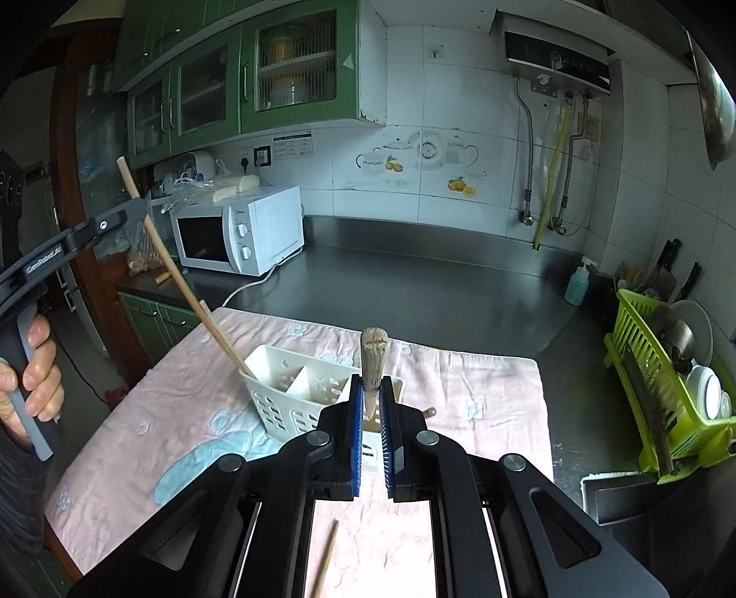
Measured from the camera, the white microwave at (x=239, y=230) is 772 mm away.
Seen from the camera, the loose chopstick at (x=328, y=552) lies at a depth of 248 mm.
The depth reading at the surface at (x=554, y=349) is 584 mm.
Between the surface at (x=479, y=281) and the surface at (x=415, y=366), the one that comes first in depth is the surface at (x=415, y=366).
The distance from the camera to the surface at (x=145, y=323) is 953 mm.
